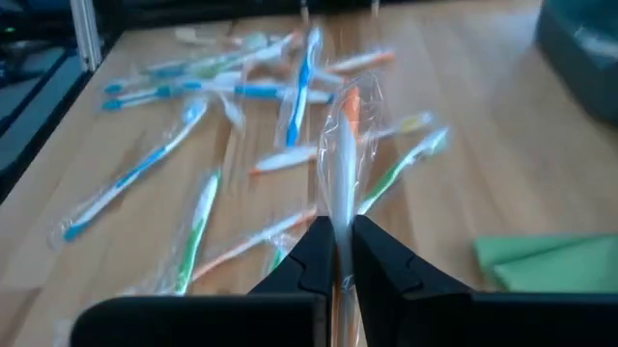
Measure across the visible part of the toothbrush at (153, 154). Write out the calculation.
Physical size: about 19.3 cm
Opposite edges: (67, 241), (207, 101)
Size in pixels = sqrt((207 - 67)^2 + (241 - 101)^2) = 198 px
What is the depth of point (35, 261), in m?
0.27
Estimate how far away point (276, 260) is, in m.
0.24
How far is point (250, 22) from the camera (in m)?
0.49
